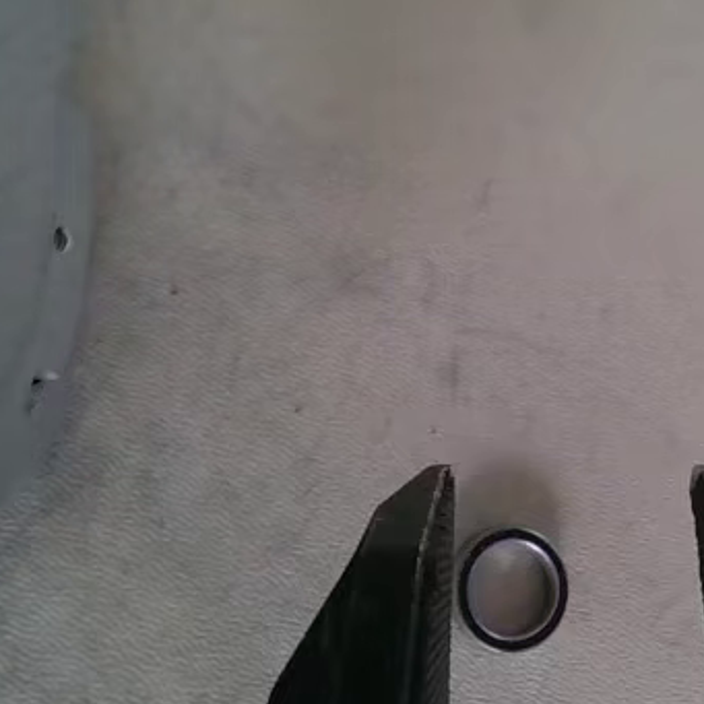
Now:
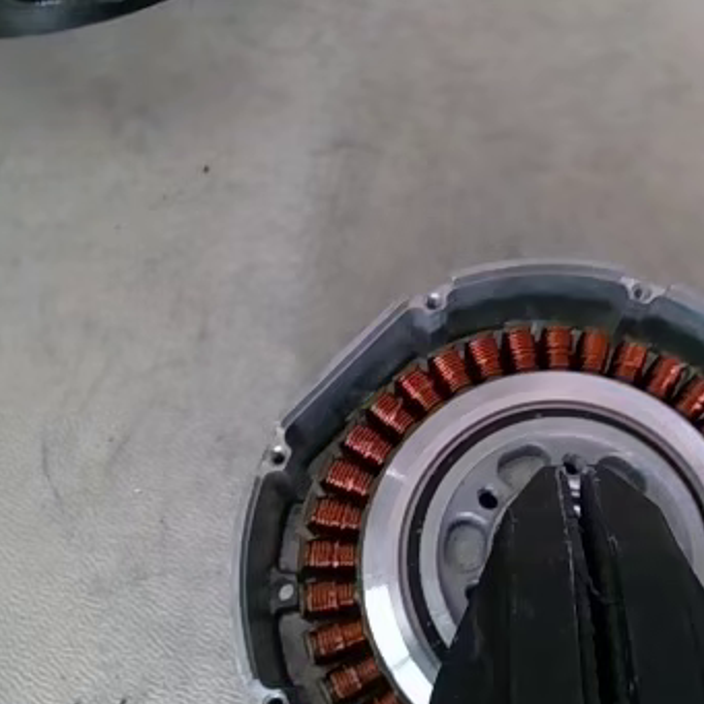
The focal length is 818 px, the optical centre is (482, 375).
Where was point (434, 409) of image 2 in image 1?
moved
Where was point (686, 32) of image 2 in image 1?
out of view
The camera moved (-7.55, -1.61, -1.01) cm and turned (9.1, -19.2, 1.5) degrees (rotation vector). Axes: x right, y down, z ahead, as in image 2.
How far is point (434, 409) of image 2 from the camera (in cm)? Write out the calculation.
Match in image 1: it moved, so can't triangulate
Estimated depth ≈ 10.9 cm
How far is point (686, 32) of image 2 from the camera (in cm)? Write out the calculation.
Match in image 1: out of view, so can't triangulate
Estimated depth ≈ 19.0 cm
